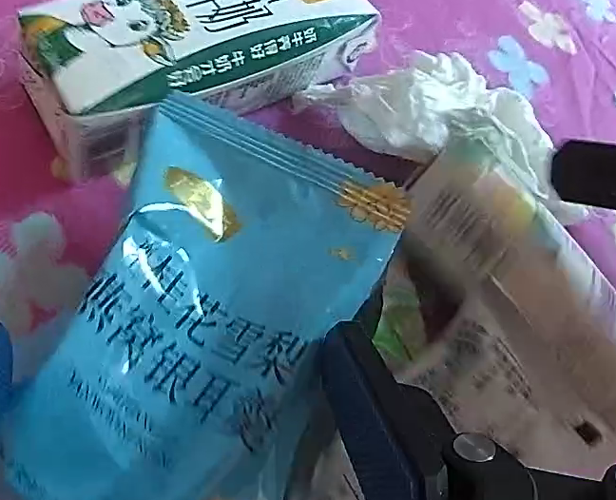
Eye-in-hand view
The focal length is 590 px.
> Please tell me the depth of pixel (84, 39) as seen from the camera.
~15.2 cm.
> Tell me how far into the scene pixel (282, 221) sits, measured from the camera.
~14.2 cm.
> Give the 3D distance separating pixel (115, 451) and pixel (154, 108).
~9.4 cm.
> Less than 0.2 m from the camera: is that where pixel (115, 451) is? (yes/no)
Yes.
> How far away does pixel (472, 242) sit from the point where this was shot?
~15.9 cm.
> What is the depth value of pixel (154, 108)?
~15.5 cm.
